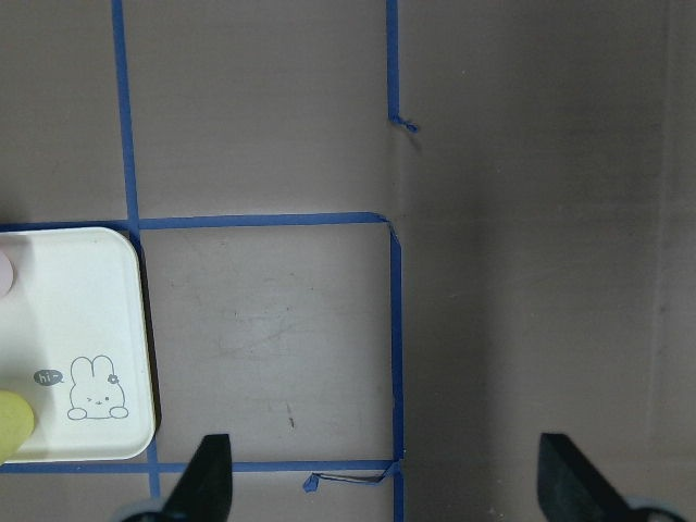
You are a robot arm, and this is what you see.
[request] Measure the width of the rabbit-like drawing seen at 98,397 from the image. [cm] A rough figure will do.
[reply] 5
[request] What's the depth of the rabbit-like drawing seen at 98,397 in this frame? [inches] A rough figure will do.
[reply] 19
